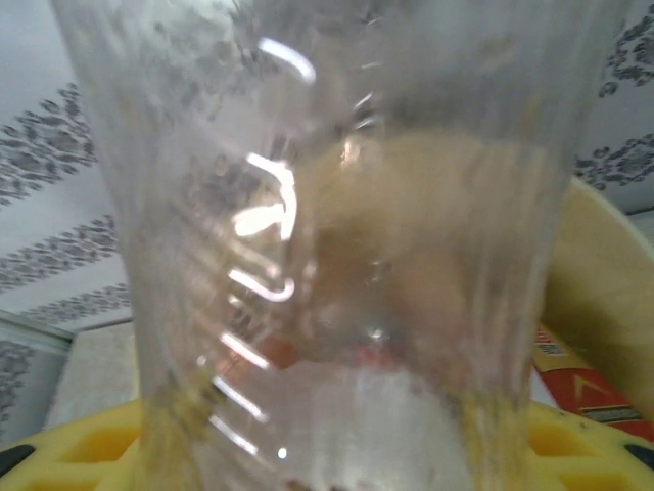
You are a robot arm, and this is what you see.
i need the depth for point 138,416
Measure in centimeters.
7.2 centimeters
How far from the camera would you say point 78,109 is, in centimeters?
34.2 centimeters
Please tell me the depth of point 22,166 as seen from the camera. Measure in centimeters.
40.3 centimeters
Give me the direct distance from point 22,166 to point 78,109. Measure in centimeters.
11.8 centimeters
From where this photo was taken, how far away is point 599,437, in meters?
0.066 meters
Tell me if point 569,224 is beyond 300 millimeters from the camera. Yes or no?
no
